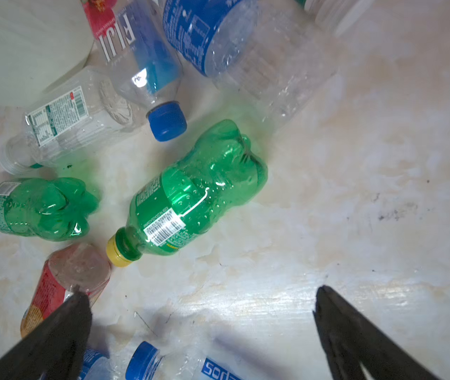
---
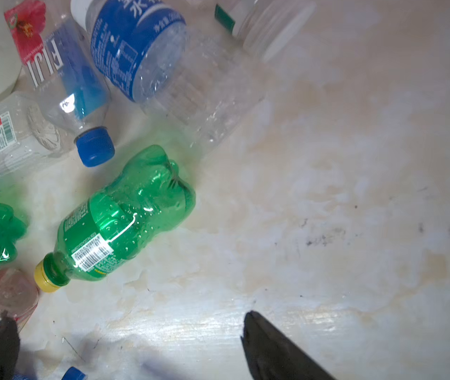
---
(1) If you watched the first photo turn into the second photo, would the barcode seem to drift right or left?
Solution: left
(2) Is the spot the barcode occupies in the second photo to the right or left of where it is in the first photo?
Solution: left
